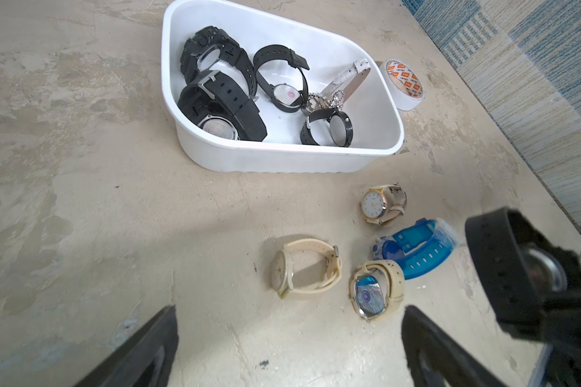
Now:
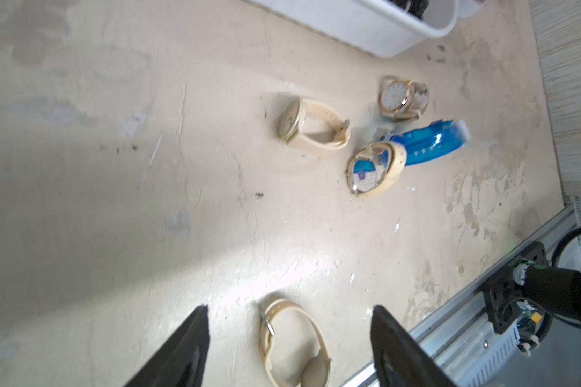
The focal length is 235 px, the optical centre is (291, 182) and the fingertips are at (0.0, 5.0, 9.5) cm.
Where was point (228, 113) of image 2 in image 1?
[218, 283]
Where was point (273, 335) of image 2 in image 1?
out of view
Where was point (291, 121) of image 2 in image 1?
[281, 273]
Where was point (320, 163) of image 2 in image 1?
[321, 297]
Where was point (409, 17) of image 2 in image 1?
[363, 150]
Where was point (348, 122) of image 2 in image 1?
[337, 248]
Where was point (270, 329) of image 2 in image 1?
out of view
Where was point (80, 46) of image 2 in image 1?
[70, 273]
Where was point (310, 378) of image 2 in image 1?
out of view
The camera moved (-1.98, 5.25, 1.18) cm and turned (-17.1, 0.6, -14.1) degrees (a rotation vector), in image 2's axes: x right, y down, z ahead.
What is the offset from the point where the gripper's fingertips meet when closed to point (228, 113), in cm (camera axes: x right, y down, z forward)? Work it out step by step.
In image 1: (218, 283)
Lens distortion: small, but non-square pixels can throw off triangulation
Depth by eye: about 18.7 cm
Right of the camera: about -5.0 cm
Down from the camera: about -5.1 cm
From the fingertips = (right, down, depth) - fingertips = (-5.0, -5.1, 18.7) - (0.0, 5.0, 9.5) = (-5.0, -10.1, 9.2) cm
If I closed now, would that point be between the fingertips? no
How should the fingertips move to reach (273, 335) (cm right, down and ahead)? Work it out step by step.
In image 1: out of view, so can't triangulate
Depth by eye: about 17.2 cm
Right of the camera: about -1.3 cm
Down from the camera: about 10.5 cm
From the fingertips = (right, down, depth) - fingertips = (-1.3, 10.5, 17.2) - (0.0, 5.0, 9.5) = (-1.3, 5.5, 7.7) cm
If I closed now, would that point be between the fingertips? no
